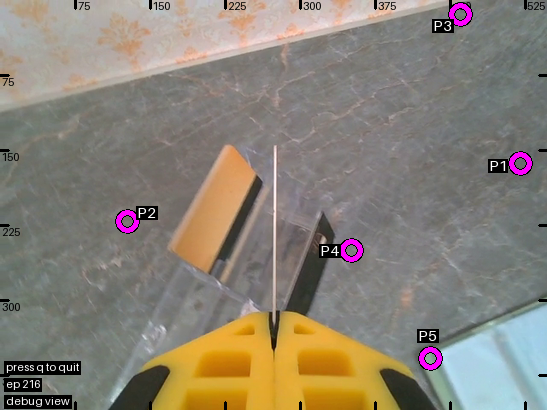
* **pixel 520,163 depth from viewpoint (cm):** 38.1
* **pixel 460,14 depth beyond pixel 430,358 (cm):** 18.4
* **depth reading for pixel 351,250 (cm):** 33.2
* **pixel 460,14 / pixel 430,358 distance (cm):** 46.8
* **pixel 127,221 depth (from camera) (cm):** 33.3
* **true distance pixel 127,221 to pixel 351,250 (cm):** 22.4
